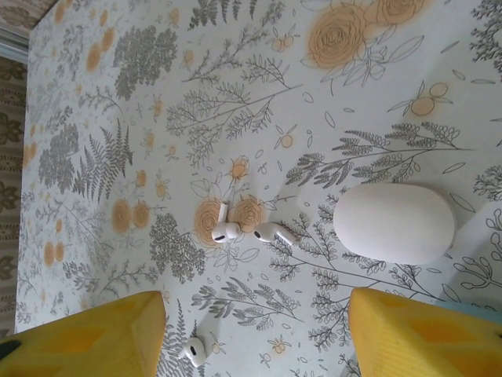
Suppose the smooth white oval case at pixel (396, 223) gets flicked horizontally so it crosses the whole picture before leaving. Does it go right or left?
Left

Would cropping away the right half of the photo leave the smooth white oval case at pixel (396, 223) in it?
No

